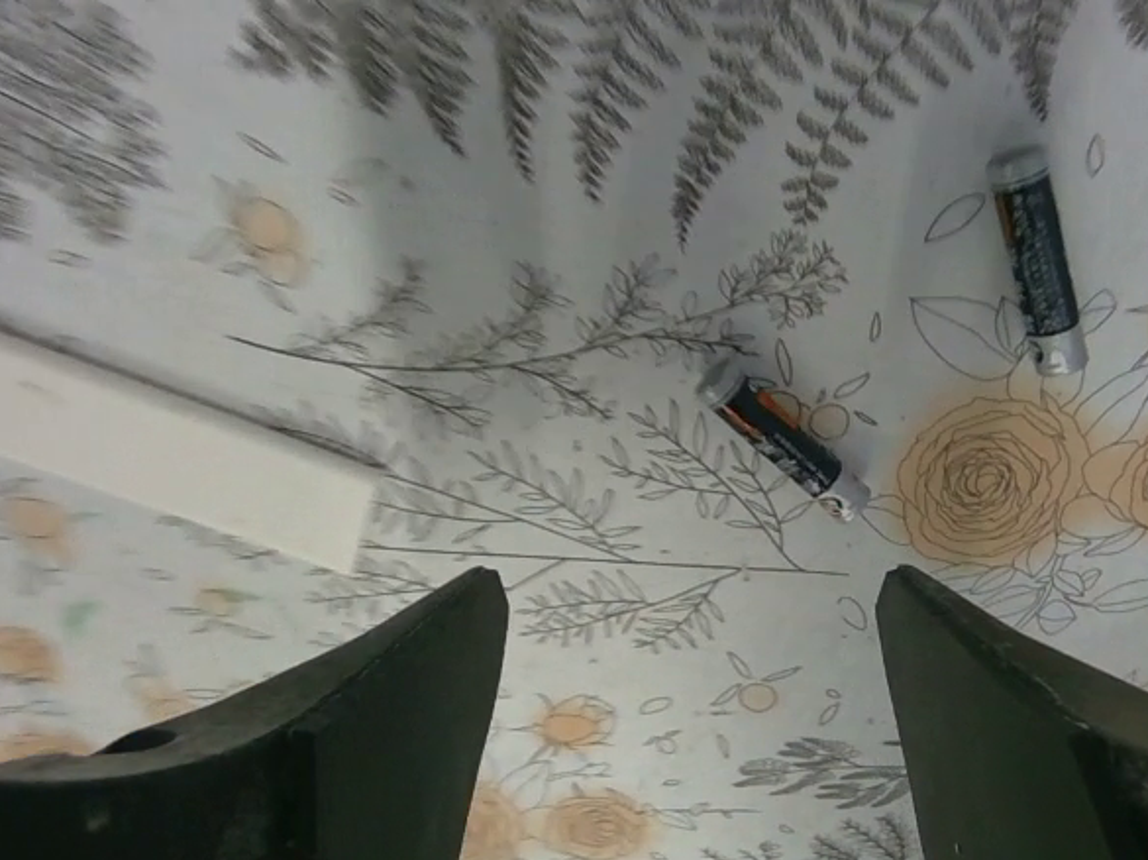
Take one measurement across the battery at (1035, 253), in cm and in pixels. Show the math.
Actual size ≈ 4.2 cm
Opposite edges: (1013, 150), (1061, 373)
Size in pixels = √((1061 − 1013)² + (373 − 150)²) = 228 px
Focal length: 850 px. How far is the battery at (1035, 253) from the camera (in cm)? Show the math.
Depth = focal length × actual size ÷ size in pixels = 850 × 4.2 ÷ 228 = 15.7 cm
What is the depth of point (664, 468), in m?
0.182
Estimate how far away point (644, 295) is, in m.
0.165
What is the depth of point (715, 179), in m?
0.154
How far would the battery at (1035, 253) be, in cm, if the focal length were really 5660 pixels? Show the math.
Depth = focal length × actual size ÷ size in pixels = 5660 × 4.2 ÷ 228 = 104.3 cm
